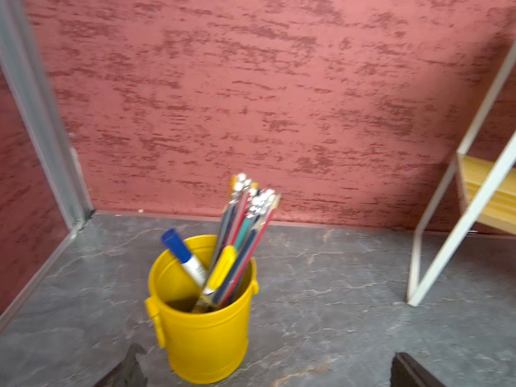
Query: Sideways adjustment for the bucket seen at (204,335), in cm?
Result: 5.3 cm left
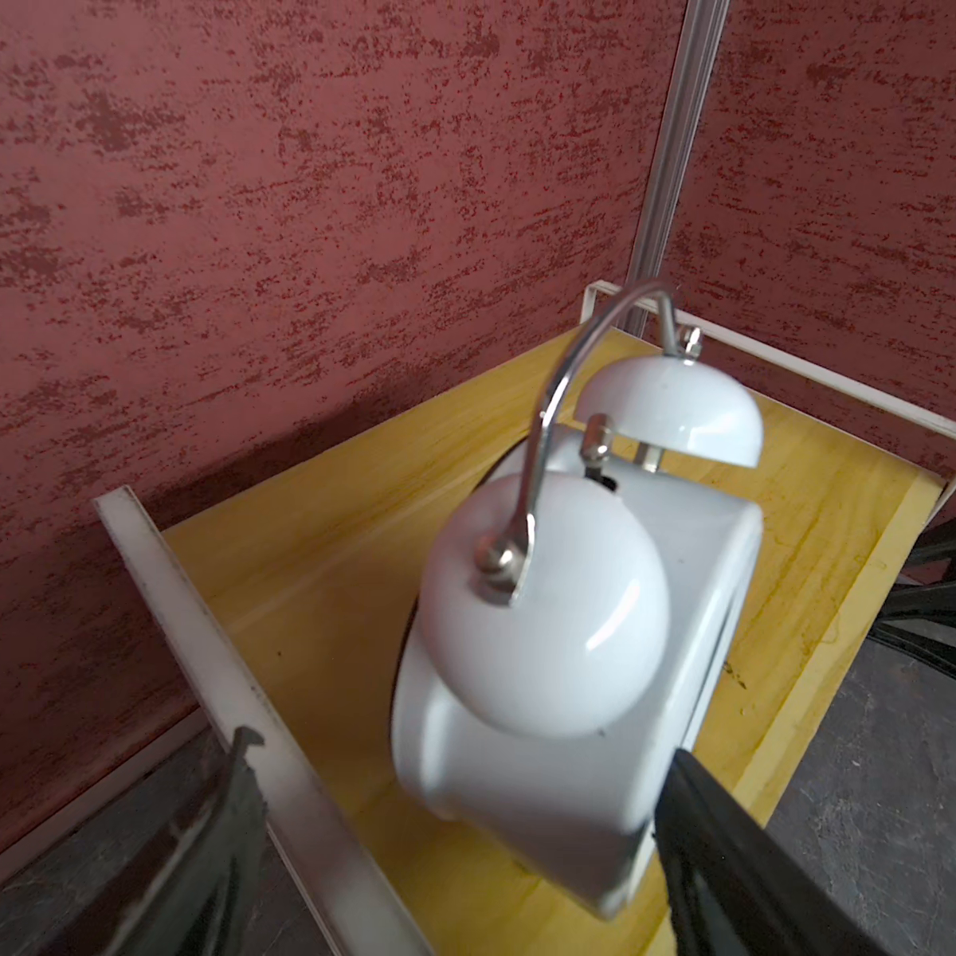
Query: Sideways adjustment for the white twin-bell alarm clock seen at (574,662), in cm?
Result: 1.6 cm right
